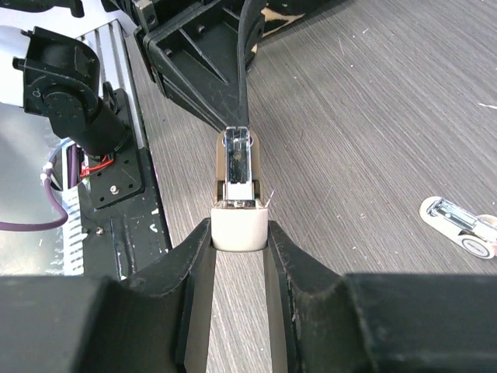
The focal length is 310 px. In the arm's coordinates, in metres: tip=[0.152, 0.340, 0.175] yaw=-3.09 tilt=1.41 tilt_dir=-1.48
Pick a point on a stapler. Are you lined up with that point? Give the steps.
Stapler: at (238, 198)
Where the gripper would land if lowered straight down: (280, 294)
Gap right in the picture ~ -0.002 m
Gap up in the picture ~ 0.017 m
Picture right, in the arm's axes = (cos(yaw), sin(yaw)) = (cos(-3.09), sin(-3.09)) = (-0.999, -0.052)
Picture up, in the arm's axes = (-sin(yaw), cos(yaw)) = (0.052, -0.999)
Move = gap right * picture right + gap up * picture up = -0.002 * (-0.999, -0.052) + 0.017 * (0.052, -0.999) = (0.003, -0.017) m
Goal = tip + move = (0.152, 0.340) + (0.003, -0.017) = (0.155, 0.323) m
Length of the move = sqrt(0.003**2 + (-0.017)**2) = 0.017 m
Lined up (within 0.02 m)? 0.017 < 0.02, so yes
